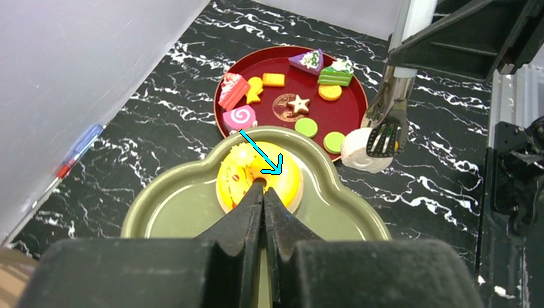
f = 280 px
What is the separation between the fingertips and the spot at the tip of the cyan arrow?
About 0.06 m.

